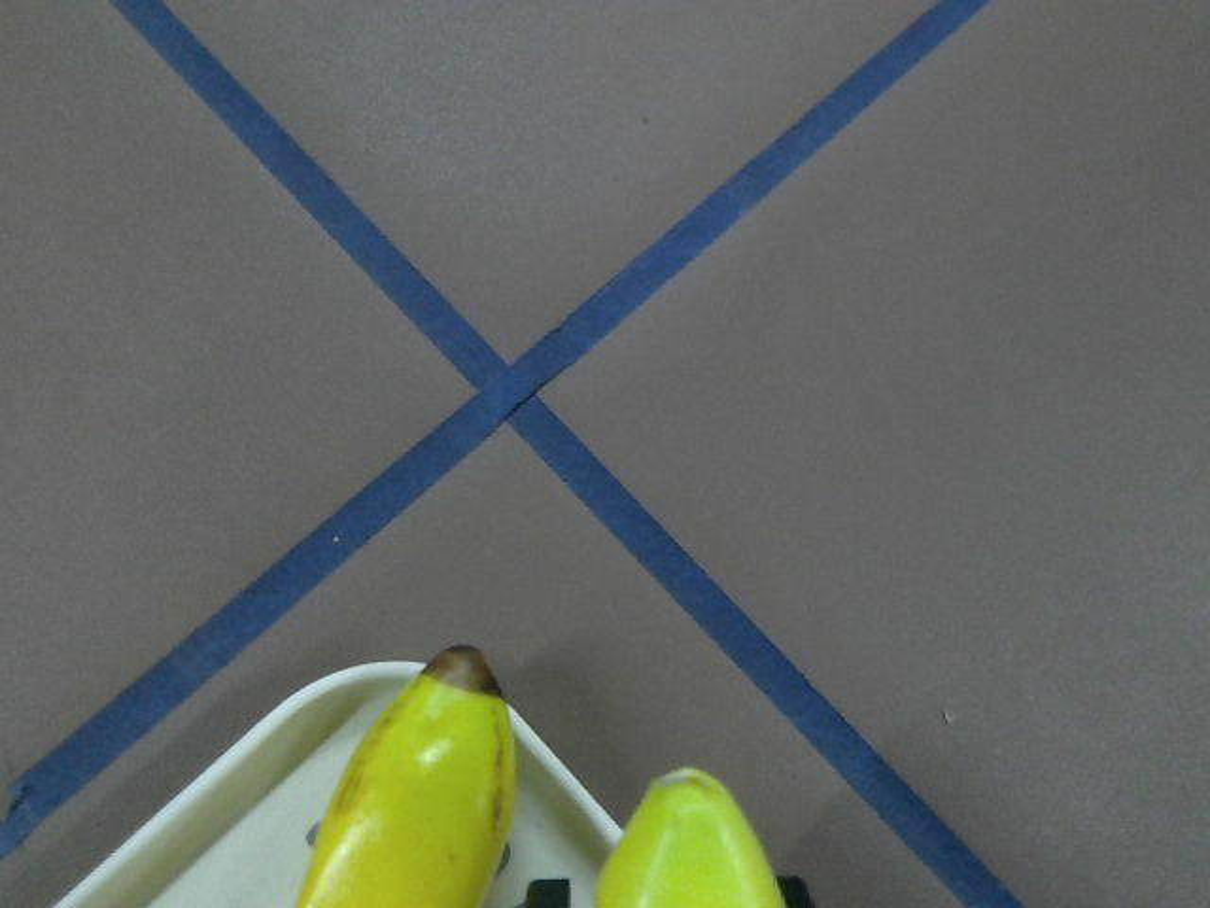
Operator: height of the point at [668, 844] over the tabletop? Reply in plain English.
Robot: It's 6.5 cm up.
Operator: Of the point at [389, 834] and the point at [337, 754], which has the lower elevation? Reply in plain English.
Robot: It's the point at [337, 754].
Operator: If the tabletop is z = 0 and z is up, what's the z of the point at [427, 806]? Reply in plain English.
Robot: Its height is 4.1 cm.
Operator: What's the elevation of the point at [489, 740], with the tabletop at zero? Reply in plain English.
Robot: Its height is 3.6 cm.
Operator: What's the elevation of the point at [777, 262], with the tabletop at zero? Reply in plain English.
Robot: Its height is 0.0 cm.
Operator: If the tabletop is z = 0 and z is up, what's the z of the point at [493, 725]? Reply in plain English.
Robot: It's 3.5 cm up.
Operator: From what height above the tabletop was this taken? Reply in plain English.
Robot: The camera is at 20.3 cm.
